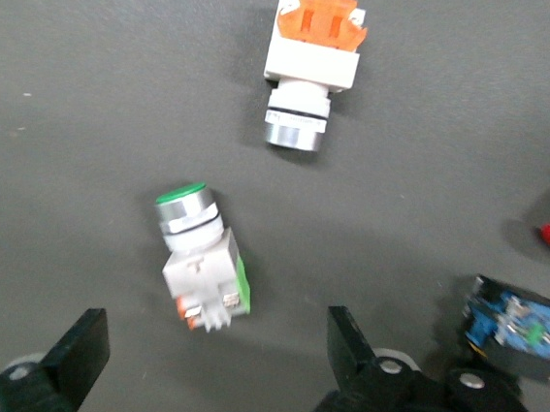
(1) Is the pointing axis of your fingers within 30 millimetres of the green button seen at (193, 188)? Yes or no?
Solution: no
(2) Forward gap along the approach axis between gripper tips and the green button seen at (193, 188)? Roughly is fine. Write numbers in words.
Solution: eleven millimetres
